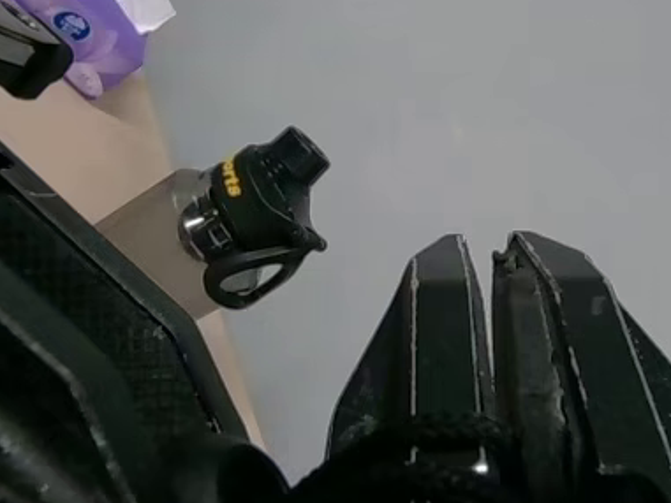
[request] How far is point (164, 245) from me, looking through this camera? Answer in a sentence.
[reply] Along the camera's viewing axis, point (164, 245) is 41cm out.
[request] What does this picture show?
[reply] A robot gripper's black fingers are in front of a plain grey surface, with a translucent bottle with a black lid and a purple package off to the left.
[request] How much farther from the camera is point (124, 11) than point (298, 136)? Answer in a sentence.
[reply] The camera's distance to point (124, 11) is greater than its distance to point (298, 136) by 20cm.
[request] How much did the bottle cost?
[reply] Can't tell from the photo.
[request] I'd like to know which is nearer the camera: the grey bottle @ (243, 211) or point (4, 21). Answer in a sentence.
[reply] From the camera's viewpoint, the closer of the grey bottle @ (243, 211) and point (4, 21) is point (4, 21).
